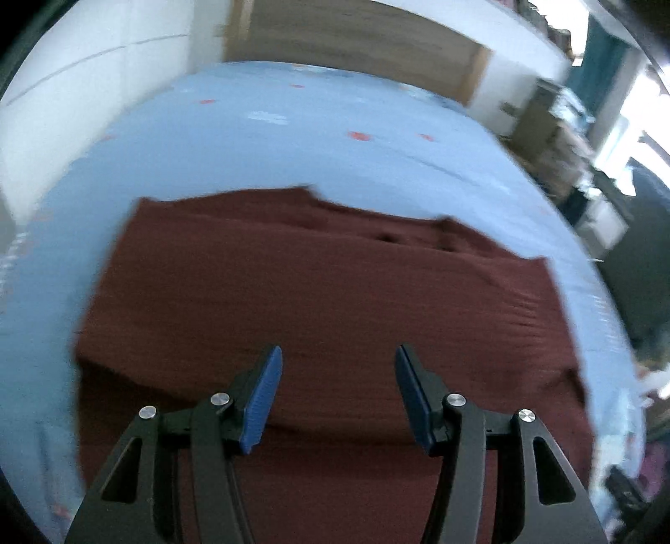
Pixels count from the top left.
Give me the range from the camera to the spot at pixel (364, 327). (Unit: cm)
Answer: approx. 17 cm
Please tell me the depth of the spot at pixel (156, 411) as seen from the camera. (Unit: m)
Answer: approx. 0.06 m
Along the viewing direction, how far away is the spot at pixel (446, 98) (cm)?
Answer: approx. 113 cm
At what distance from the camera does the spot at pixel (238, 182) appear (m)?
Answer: approx. 0.28 m
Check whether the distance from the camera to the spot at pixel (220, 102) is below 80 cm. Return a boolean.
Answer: true
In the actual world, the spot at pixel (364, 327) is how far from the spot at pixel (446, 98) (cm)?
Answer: approx. 158 cm
